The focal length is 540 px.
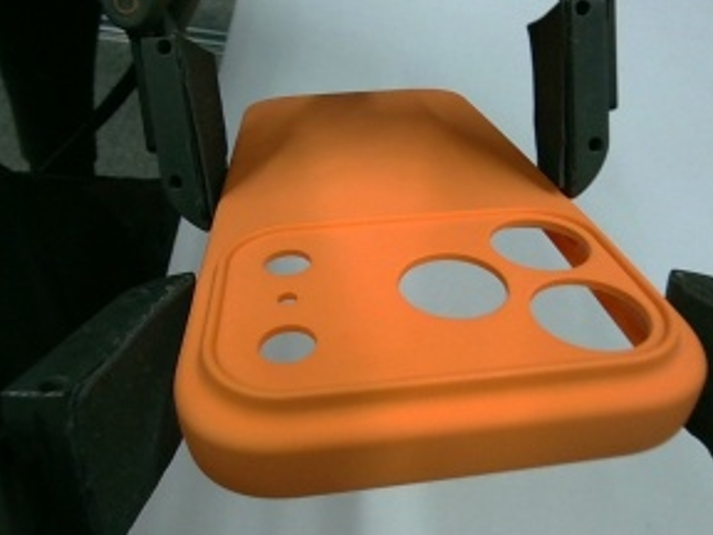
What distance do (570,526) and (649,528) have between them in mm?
33

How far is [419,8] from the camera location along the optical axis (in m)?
0.376

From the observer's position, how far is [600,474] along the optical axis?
210mm

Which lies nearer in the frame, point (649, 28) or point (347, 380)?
point (347, 380)

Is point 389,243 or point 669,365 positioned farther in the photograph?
point 389,243

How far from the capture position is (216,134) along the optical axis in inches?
5.03

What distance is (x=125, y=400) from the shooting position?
0.068 metres

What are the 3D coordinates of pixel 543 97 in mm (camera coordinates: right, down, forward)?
(44, -40, 123)

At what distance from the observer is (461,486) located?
0.200 m

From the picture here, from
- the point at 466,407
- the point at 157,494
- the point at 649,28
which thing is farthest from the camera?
the point at 649,28

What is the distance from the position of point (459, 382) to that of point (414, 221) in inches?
1.69

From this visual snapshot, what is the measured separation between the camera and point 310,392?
0.222 feet

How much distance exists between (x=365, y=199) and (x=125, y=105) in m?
1.183

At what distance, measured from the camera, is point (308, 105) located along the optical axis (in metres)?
0.161

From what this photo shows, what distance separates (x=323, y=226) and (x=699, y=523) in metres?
0.205

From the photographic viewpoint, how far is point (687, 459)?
0.218 metres

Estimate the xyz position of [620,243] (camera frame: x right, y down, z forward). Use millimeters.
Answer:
(141, -13, 280)

